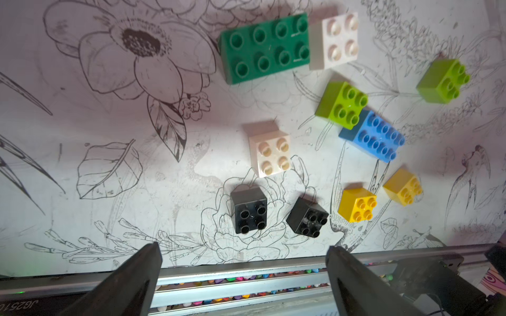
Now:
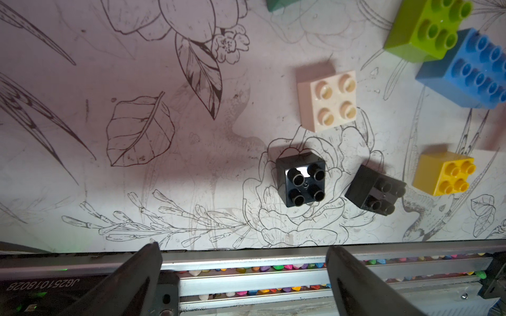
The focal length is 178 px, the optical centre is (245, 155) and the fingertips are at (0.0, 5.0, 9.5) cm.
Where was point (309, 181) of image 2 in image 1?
[253, 214]
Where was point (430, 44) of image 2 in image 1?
[343, 120]
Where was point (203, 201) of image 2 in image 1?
[165, 227]
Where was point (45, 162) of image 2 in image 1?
[13, 196]
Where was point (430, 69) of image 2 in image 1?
[346, 132]
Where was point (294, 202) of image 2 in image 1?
[241, 230]
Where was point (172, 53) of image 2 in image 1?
[143, 110]
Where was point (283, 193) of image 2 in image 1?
[234, 221]
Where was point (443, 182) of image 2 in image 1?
[356, 212]
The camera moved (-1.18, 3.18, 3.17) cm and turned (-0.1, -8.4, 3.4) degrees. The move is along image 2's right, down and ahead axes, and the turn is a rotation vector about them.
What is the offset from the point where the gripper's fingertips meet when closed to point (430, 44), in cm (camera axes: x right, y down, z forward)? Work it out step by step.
Match in image 1: (343, 120)
Lens distortion: small
Corrected for the turn = (343, 120) rotated by (0.1, 8.4, -3.4) degrees = (378, 109)
Disparity in y = 109 − 44 = 65 px
Pixels from centre = 109 − 155 = -46 px
Depth = (focal length × move down − pixels from centre × move ahead) / disparity = (178 × 3.18 − (-46) × 3.17) / 65 = (566.04 − (-145.82)) / 65 = 711.86 / 65 = 11.0 cm
Right of the camera ≈ 11.5 cm
Down from the camera ≈ -6.4 cm
Offset = (right, down, depth) − fingertips = (11.5, -6.4, 11.0) − (0.0, 5.0, 9.5) = (11.5, -11.4, 1.5) cm
Between the fingers? no
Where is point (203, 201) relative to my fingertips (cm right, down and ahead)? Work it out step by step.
Match in image 1: (165, 227)
Lens distortion: small, but non-square pixels can throw off triangulation
Estimated depth ≈ 14.5 cm
Right of the camera ≈ -3.5 cm
Down from the camera ≈ 3.5 cm
Offset = (right, down, depth) − fingertips = (-3.5, 3.5, 14.5) − (0.0, 5.0, 9.5) = (-3.5, -1.5, 5.0) cm
Between the fingers? no
